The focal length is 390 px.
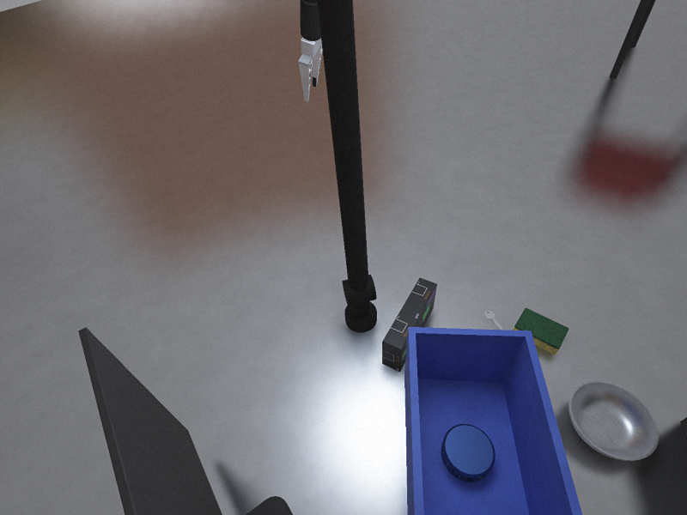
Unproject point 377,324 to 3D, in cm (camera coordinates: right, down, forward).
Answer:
(7.6, 15.1, 87.7)

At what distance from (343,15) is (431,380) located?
638mm

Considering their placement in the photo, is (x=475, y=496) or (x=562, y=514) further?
(x=475, y=496)

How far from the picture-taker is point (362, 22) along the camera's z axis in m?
2.327

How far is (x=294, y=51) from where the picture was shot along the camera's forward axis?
6.816ft

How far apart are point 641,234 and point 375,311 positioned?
730 millimetres

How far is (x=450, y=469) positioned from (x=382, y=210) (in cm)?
69.7

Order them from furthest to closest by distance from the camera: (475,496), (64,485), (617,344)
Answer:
(617,344)
(64,485)
(475,496)

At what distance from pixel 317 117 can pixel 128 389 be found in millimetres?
1322

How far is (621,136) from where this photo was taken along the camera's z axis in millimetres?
1319

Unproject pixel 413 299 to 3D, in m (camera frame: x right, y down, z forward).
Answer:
(0.144, 0.086, 0.809)

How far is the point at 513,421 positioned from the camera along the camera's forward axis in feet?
2.272

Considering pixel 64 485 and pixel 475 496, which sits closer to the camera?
pixel 475 496

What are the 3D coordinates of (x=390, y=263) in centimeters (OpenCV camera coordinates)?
(11.9, 1.6, 99.9)

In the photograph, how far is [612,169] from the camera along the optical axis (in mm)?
1198

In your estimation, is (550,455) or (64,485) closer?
(550,455)

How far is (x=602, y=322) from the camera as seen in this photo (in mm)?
841

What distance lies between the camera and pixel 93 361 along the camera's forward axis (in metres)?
0.402

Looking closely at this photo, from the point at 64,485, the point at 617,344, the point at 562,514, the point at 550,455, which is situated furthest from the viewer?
the point at 617,344

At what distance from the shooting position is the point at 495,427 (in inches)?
27.85

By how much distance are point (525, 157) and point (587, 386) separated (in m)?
0.804

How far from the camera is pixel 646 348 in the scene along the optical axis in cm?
79.2

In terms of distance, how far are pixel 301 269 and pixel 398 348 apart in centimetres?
37.0
